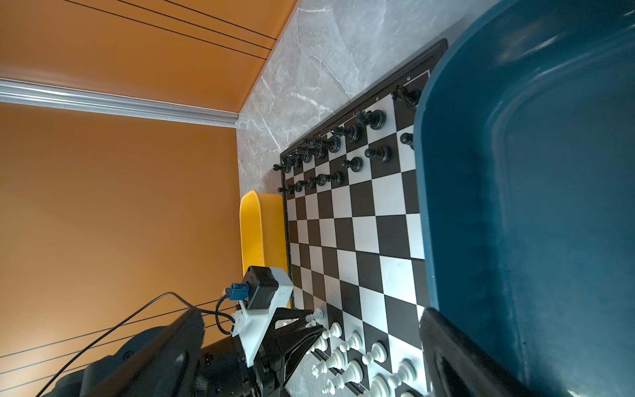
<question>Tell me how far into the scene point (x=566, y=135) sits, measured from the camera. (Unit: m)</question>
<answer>0.126 m</answer>
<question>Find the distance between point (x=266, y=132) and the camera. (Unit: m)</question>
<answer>0.555 m</answer>
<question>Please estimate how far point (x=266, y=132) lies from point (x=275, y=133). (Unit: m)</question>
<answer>0.058 m</answer>
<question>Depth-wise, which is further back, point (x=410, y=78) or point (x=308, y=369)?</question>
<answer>point (x=308, y=369)</answer>
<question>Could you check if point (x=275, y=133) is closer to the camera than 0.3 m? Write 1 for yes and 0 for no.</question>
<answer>0</answer>
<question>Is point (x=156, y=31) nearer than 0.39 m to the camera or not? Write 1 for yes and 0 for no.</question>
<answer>0</answer>
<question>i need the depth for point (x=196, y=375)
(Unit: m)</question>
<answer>0.220 m</answer>
